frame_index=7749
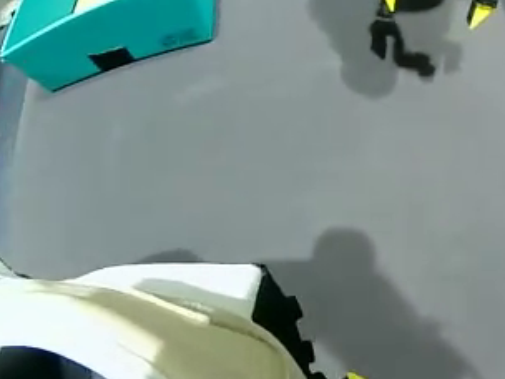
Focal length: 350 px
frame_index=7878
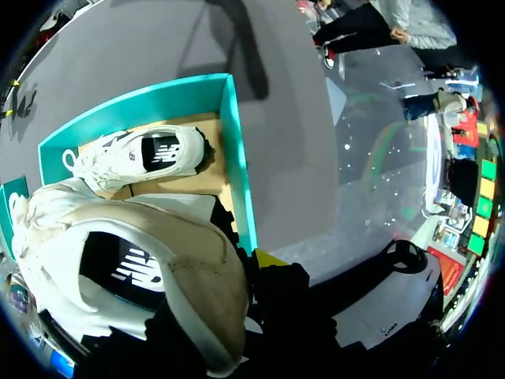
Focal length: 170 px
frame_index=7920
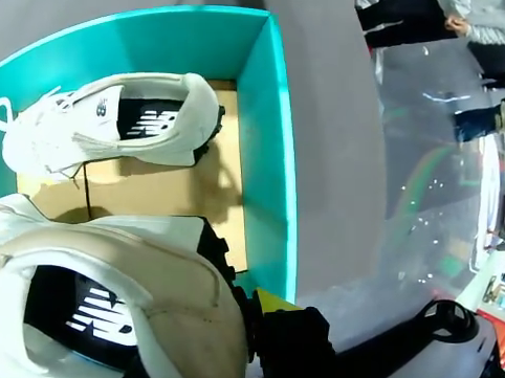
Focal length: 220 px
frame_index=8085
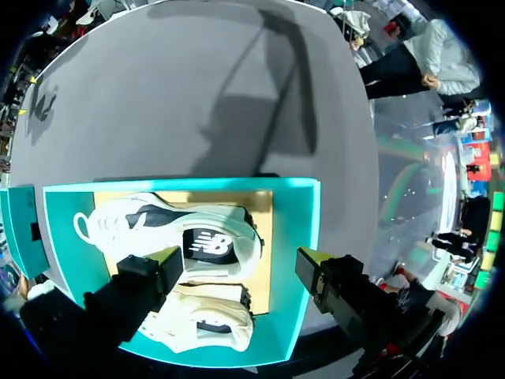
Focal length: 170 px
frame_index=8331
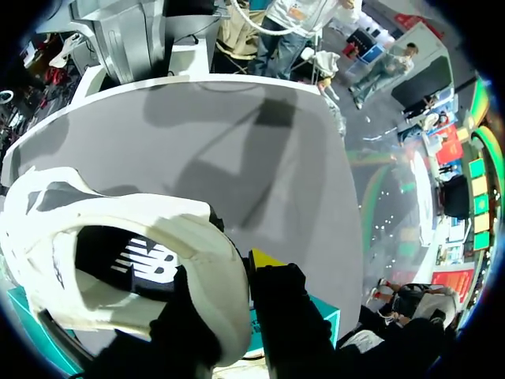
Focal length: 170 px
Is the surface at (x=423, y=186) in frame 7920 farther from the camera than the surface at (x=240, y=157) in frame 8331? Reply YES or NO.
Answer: YES.
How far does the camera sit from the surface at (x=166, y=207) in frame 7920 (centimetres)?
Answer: 26.6cm.
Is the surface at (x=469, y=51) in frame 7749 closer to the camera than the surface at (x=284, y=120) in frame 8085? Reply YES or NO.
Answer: NO.
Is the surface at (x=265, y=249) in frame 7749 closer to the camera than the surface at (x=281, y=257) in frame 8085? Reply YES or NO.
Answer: NO.
